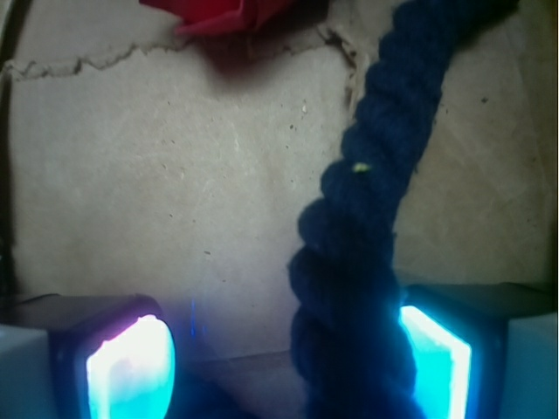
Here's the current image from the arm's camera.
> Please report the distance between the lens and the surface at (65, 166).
7.5 cm
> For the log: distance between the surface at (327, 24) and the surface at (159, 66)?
4.7 cm
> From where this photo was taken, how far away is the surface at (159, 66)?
7.5 cm
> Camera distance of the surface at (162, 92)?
7.5 cm
